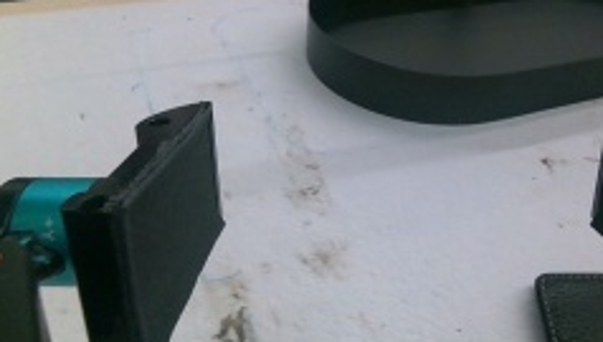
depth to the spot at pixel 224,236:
226 mm
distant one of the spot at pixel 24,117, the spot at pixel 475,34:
the spot at pixel 475,34
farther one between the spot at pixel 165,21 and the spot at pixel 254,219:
the spot at pixel 165,21
